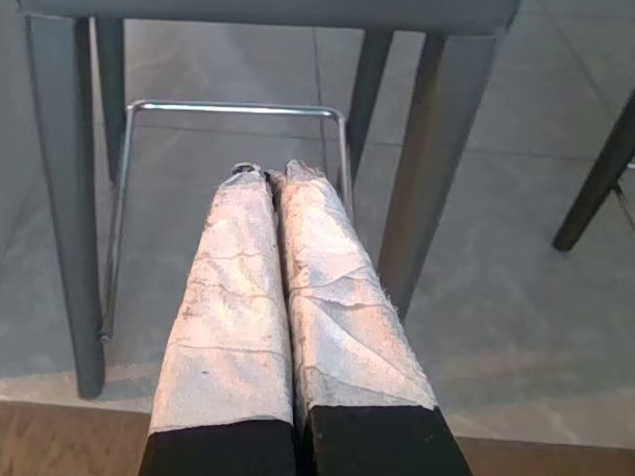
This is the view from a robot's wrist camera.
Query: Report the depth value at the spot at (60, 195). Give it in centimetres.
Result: Roughly 61.9 cm from the viewpoint.
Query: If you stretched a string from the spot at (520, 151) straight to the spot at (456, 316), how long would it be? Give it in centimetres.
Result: roughly 47.6 cm
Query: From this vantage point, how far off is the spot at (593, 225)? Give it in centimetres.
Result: That's 127.6 cm.
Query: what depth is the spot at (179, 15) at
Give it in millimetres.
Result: Approximately 509 mm.
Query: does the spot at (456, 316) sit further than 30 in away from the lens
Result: yep
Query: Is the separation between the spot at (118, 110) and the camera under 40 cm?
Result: nope
